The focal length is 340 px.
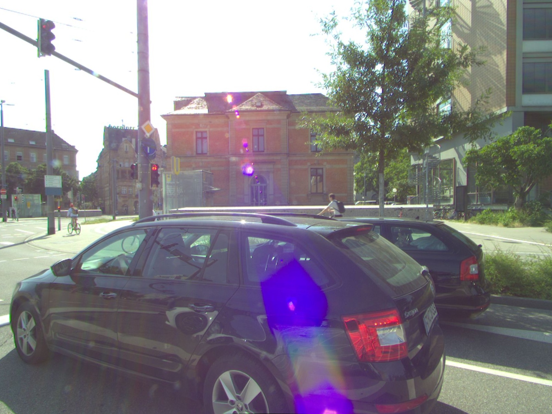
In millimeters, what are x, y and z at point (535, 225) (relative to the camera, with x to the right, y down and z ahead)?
(14826, 1042, 19863)

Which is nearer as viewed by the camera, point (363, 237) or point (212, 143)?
point (363, 237)

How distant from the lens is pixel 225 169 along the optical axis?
36.3m

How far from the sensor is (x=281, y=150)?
35.5m

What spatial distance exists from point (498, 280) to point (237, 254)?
4944 millimetres

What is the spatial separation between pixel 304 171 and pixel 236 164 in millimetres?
7321

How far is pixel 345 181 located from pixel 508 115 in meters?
30.2

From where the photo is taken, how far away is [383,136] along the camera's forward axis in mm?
7449

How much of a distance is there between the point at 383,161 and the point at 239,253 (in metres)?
4.90

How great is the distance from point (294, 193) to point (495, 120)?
1179 inches

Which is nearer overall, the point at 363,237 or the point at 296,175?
the point at 363,237

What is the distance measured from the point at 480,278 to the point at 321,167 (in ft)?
106

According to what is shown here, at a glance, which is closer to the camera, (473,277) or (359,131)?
(473,277)

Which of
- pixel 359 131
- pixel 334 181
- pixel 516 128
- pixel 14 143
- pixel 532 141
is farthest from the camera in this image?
pixel 14 143

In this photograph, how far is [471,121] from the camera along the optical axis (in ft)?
21.9

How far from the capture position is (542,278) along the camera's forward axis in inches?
230

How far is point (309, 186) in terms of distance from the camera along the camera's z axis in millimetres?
36195

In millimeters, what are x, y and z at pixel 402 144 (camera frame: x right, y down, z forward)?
(2669, -1263, 7284)

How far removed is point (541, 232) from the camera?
1741 centimetres

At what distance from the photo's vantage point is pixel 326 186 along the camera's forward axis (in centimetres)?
3618

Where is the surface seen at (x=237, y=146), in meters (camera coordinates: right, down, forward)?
(-4.02, -6.11, 35.54)

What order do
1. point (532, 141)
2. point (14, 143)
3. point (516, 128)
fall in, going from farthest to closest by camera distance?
1. point (14, 143)
2. point (516, 128)
3. point (532, 141)

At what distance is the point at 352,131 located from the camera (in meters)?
7.17
